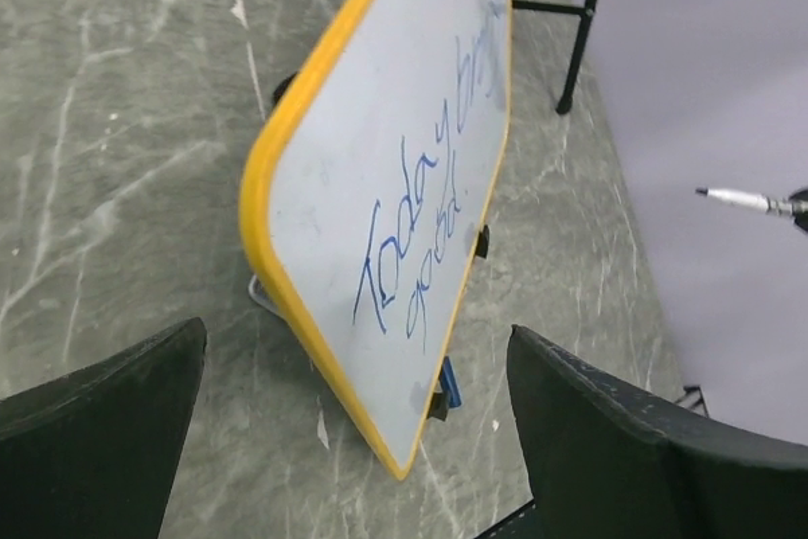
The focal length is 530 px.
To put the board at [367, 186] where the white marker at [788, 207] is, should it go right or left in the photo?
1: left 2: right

2: right

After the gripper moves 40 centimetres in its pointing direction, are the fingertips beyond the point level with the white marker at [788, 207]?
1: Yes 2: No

1: Yes

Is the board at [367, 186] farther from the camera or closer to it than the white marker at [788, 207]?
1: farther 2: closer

2: closer

